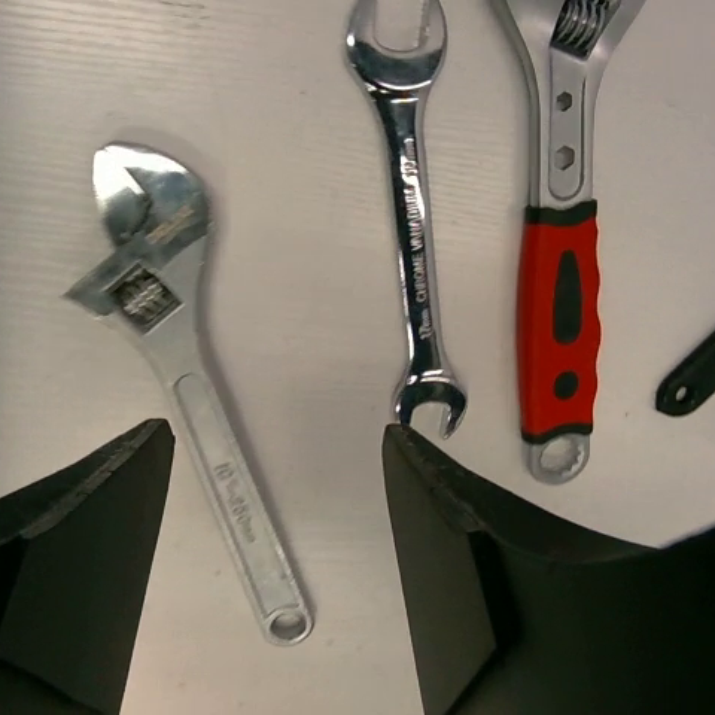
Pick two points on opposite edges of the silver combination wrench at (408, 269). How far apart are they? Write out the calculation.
Real span ~ 14.5 cm
Endpoints: (397, 48), (415, 409)
Span in the image = sqrt((415 - 397)**2 + (409 - 48)**2) = 361 px
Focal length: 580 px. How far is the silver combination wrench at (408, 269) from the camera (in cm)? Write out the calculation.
Depth = focal length * real span / span in the image = 580 * 14.5 / 361 = 23.3 cm
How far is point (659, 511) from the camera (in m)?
0.31
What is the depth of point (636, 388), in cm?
27.8
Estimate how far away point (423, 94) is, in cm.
21.6
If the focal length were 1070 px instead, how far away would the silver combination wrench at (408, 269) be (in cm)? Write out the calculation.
Depth = focal length * real span / span in the image = 1070 * 14.5 / 361 = 43.0 cm
